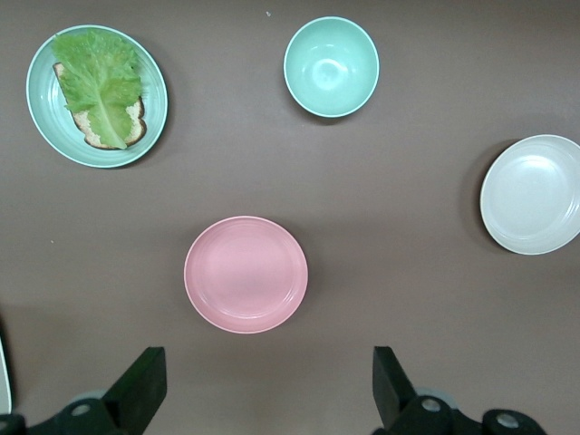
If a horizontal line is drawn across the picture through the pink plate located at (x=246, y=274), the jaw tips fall below it.
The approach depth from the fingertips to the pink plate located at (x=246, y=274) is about 420 mm.
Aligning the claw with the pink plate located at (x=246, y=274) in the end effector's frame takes 69 mm left and 63 mm down.
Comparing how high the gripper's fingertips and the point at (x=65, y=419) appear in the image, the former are higher.
